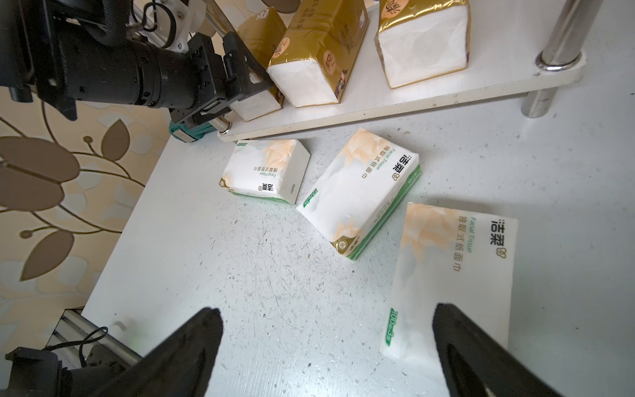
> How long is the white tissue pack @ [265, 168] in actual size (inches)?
5.4 in.
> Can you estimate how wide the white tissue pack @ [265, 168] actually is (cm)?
8.8 cm.
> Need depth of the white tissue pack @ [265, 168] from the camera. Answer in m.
0.343 m.
